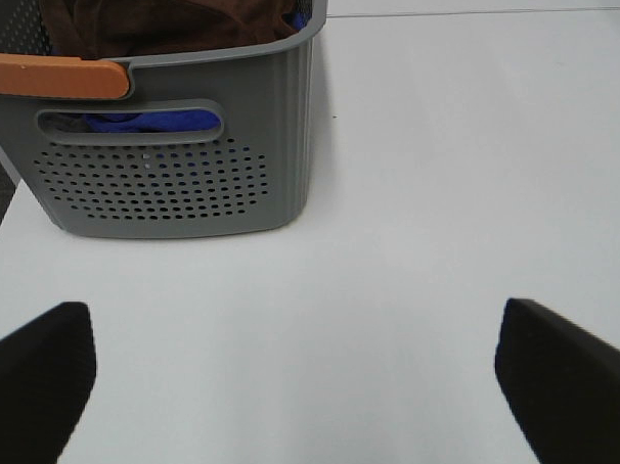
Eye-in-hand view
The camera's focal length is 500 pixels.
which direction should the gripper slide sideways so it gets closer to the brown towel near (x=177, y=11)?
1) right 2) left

2

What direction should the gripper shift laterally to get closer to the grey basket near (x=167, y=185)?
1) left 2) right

1

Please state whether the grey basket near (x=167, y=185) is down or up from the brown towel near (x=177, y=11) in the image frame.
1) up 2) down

2

